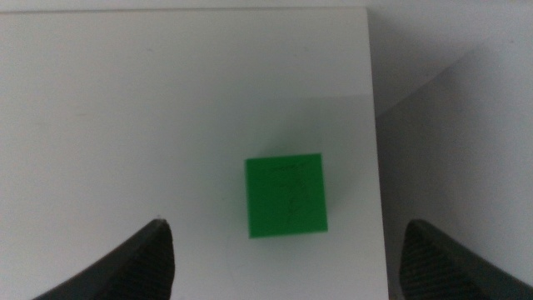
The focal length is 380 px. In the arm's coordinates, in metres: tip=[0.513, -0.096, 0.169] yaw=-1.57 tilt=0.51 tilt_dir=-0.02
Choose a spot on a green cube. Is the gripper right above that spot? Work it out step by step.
Green cube: at (285, 196)
Where the gripper would land: (275, 229)
Error right in the image ≈ 0.006 m
Error up in the image ≈ 0.021 m
Image right, in the arm's axes = (cos(yaw), sin(yaw)) = (cos(-1.57), sin(-1.57)) = (0.001, -1.000)
Image up, in the arm's axes = (-sin(yaw), cos(yaw)) = (1.000, 0.001)
Move = error right × image right + error up × image up = 0.006 × (0.001, -1.000) + 0.021 × (1.000, 0.001) = (0.021, -0.006) m
Target = tip + move = (0.513, -0.096) + (0.021, -0.006) = (0.534, -0.102) m
Length of the move = √(0.021² + (-0.006)²) = 0.022 m
Lined up (within 0.02 m)? 0.022 ≥ 0.02, so no
